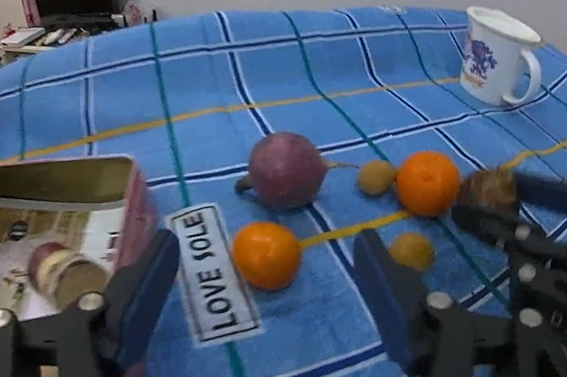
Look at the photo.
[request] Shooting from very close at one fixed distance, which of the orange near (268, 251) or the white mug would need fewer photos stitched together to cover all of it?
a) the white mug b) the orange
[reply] b
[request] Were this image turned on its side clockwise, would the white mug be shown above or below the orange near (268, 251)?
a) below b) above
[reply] a
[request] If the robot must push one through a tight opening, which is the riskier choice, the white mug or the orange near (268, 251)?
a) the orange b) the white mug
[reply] b
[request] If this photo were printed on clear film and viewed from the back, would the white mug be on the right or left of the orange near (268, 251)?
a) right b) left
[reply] b
